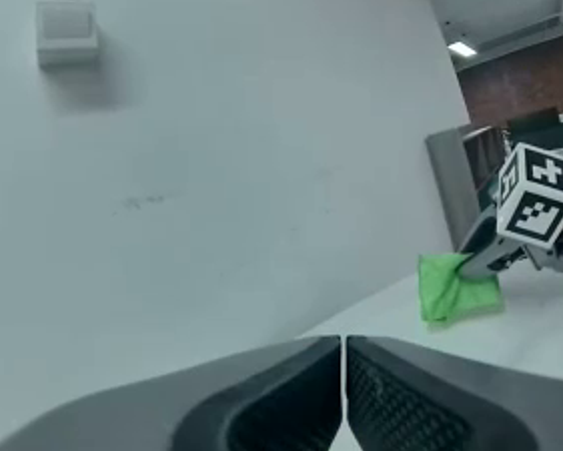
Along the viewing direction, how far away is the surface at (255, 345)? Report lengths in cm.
54.0 cm

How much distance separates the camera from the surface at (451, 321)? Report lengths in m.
0.422 m

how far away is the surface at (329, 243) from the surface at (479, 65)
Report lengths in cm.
539.7 cm

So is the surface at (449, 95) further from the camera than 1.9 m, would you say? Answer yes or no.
no

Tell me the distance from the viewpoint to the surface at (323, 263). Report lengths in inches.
26.2 in

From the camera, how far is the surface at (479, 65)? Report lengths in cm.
399.3 cm

